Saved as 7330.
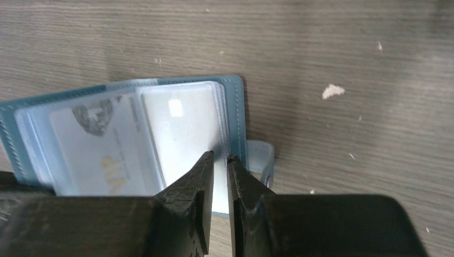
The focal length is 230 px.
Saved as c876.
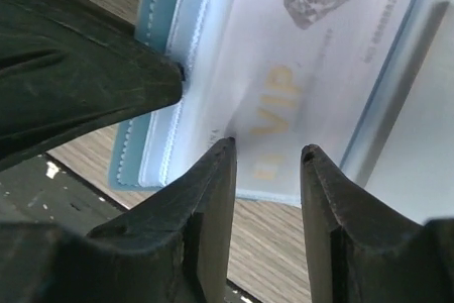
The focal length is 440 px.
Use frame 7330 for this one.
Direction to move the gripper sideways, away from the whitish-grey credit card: right.
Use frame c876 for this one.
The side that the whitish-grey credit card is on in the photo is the right.
